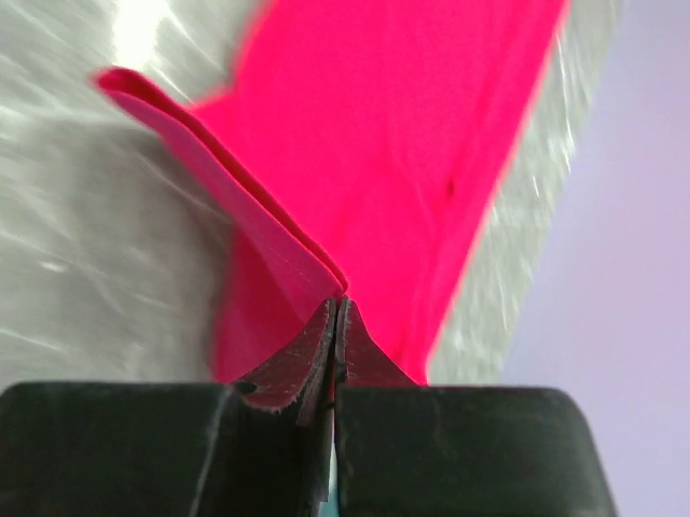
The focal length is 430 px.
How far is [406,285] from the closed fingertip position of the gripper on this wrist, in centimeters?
31.1

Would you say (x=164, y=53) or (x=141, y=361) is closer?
(x=164, y=53)

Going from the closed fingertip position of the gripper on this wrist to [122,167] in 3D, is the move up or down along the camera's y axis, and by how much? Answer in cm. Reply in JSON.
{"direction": "up", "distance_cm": 7.3}

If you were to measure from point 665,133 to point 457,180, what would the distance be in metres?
0.343

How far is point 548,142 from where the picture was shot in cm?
59.0

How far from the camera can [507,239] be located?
23.20 inches

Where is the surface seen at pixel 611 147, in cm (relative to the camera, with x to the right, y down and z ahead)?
(38.1, -16.2, 62.0)

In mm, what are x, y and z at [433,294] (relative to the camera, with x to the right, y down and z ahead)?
(93, 44, 492)

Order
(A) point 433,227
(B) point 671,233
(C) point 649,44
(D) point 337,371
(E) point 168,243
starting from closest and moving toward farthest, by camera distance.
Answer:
(D) point 337,371, (E) point 168,243, (A) point 433,227, (B) point 671,233, (C) point 649,44

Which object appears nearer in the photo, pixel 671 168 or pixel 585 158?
pixel 671 168

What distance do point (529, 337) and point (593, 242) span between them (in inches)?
6.87

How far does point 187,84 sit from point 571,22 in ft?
1.689

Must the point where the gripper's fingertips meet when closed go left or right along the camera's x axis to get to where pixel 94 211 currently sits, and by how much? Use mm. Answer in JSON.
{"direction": "left", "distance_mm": 153}

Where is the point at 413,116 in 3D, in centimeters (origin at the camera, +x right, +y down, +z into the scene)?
(5.7, -13.3, 40.2)

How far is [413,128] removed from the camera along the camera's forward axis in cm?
40.6

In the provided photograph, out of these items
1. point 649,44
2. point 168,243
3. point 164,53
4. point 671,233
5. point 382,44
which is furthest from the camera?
point 649,44

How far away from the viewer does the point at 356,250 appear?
0.395 meters

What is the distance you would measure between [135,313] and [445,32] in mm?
364

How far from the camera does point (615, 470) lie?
1.869ft

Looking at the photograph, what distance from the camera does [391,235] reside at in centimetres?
42.1

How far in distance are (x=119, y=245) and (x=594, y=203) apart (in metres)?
0.627

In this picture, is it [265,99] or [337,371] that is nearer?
[337,371]

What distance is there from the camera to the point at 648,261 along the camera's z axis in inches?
22.49

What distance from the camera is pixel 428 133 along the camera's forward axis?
1.381ft

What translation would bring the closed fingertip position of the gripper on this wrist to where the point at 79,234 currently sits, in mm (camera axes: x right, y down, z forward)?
(-161, -32, 106)

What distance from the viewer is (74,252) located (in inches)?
10.07

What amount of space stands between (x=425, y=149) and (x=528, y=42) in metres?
0.199
